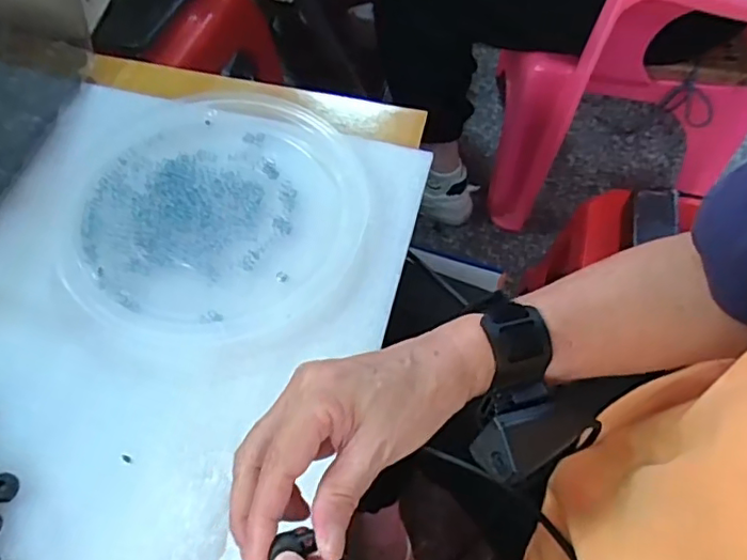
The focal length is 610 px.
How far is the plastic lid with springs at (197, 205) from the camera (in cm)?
51.1
